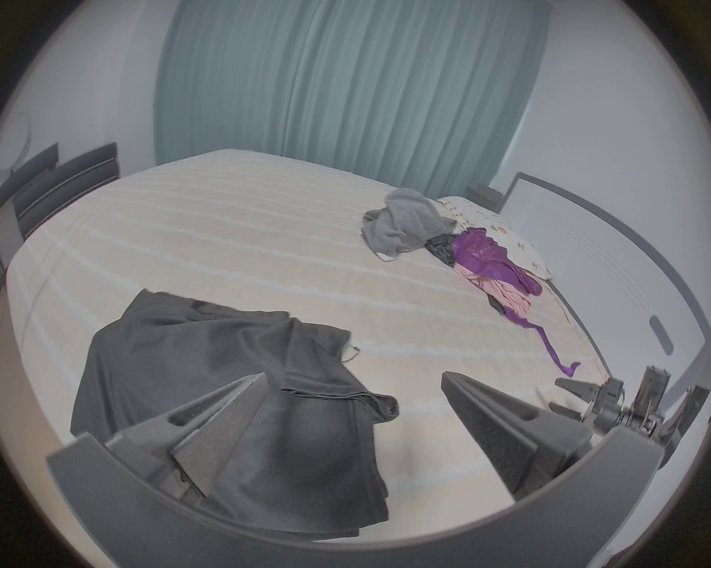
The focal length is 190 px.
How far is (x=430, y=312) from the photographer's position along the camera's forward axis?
31.0cm

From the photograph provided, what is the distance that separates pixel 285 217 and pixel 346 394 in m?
0.392

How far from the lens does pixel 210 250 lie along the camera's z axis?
27.3cm

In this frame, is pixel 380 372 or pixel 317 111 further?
pixel 317 111

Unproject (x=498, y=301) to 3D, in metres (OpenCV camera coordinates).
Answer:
(0.338, 0.041, 0.385)

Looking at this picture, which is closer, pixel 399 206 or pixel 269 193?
pixel 399 206

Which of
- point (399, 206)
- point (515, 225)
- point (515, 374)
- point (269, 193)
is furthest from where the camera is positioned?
point (515, 225)

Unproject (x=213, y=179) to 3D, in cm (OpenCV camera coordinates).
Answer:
(-48.1, -35.9, 51.0)

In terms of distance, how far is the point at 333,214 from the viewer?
1.634ft

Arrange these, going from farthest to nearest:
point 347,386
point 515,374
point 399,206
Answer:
point 399,206, point 515,374, point 347,386

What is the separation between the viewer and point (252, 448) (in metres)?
0.110

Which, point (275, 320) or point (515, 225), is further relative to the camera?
point (515, 225)

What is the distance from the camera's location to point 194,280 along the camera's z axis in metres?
0.222

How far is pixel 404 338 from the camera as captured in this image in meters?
0.256

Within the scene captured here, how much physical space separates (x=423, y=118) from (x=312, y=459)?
66.65 inches

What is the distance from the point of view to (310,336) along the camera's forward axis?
20.4 centimetres

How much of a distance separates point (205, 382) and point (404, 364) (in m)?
0.215

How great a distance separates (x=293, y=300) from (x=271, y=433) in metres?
0.164

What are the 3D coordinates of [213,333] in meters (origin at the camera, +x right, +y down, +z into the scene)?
(-0.142, 0.049, 0.163)

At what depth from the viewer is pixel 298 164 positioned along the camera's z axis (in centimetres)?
95.1

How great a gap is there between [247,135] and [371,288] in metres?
1.719

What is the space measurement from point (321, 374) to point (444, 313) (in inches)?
9.52

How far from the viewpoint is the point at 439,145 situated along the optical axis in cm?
115.6
